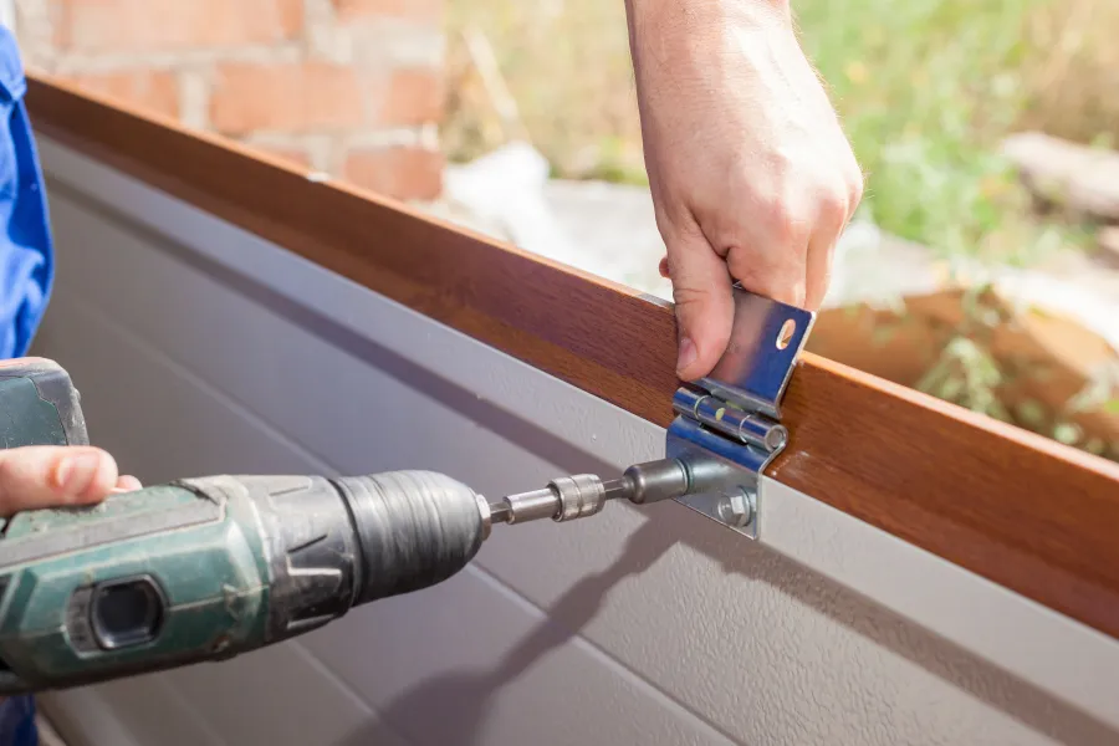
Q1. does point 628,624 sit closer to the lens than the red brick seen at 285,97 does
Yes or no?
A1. yes

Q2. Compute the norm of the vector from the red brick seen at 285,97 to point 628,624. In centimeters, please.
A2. 105.8 centimeters

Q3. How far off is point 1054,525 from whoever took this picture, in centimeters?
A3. 66.4 centimeters

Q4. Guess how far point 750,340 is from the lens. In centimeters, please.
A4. 78.8 centimeters

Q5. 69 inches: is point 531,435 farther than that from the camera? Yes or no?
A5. no

